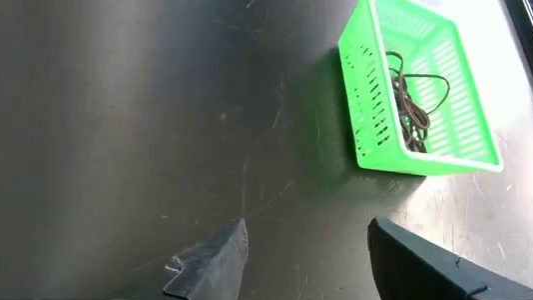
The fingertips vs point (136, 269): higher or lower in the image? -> higher
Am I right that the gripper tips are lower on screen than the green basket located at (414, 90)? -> yes
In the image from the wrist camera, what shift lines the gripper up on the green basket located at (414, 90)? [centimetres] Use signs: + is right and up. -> 11.6, 2.8
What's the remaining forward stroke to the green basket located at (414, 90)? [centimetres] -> 22.9
